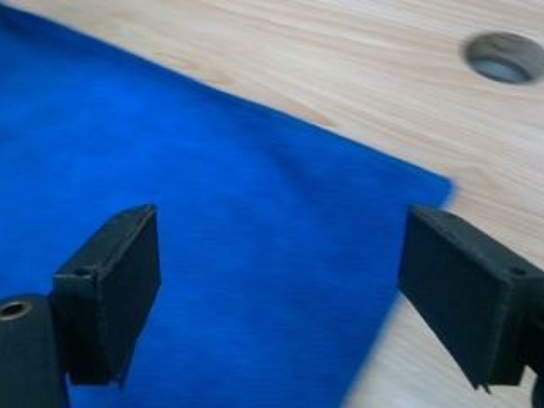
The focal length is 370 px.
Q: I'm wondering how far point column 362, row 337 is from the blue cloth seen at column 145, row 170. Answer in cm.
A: Around 12.9 cm, point to point.
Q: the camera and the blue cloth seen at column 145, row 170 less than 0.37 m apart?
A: yes
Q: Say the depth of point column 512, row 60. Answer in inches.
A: It's about 9.1 in away.
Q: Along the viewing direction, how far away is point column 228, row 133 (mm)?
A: Maybe 200 mm.
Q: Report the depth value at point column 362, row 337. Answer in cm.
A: It's roughly 14.7 cm from the lens.
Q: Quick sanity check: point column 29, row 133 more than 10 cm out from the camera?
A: yes
